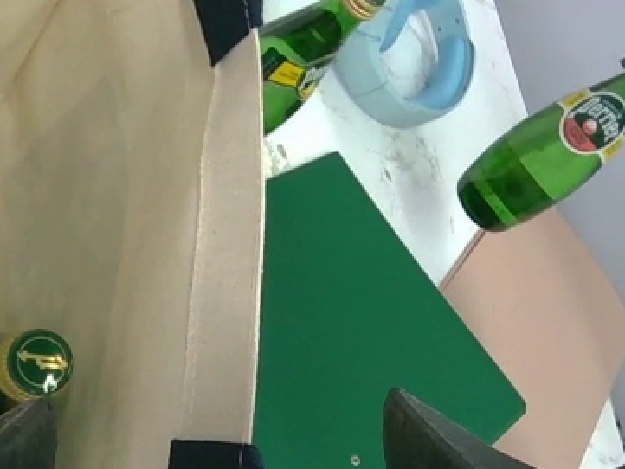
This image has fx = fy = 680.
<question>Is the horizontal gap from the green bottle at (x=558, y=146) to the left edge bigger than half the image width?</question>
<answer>Yes.</answer>
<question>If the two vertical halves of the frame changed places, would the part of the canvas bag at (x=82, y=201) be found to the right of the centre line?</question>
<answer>Yes.</answer>
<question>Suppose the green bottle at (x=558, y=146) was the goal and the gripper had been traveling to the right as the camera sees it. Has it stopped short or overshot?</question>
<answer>Stopped short.</answer>
